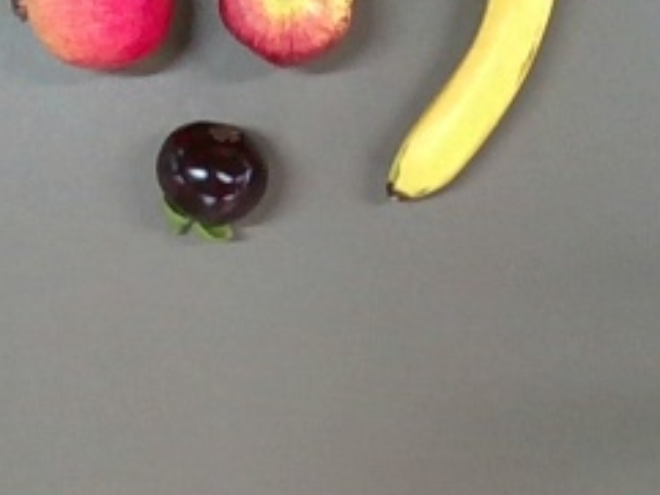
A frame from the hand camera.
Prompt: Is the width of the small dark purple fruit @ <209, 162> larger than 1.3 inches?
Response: Yes.

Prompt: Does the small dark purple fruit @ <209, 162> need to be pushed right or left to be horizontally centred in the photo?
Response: Right.

